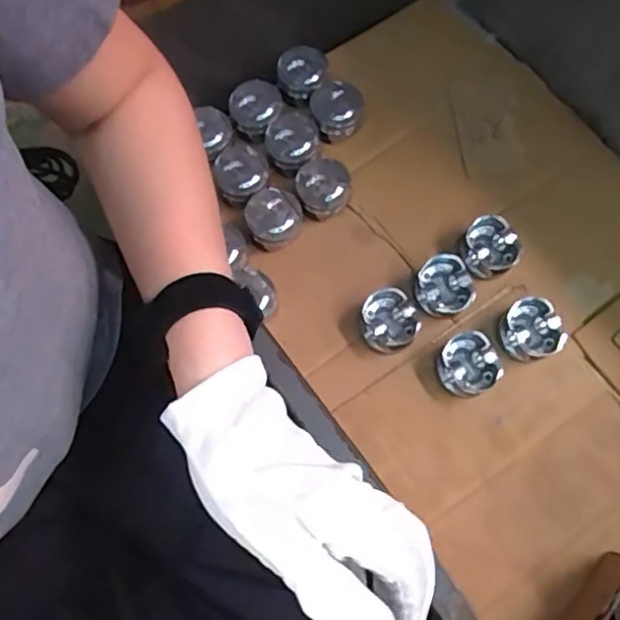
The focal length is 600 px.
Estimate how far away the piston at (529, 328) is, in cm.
87.1
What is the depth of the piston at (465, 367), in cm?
85.5
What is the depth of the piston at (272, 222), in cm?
92.2
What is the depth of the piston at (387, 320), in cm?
87.1
